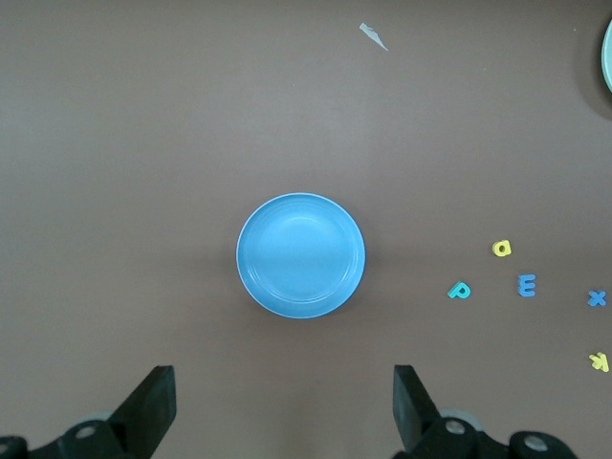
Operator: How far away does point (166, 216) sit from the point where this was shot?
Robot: 587mm
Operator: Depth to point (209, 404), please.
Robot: 635mm
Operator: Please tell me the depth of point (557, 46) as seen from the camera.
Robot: 542mm
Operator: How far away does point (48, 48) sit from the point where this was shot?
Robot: 550mm
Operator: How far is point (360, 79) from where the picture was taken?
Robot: 553mm
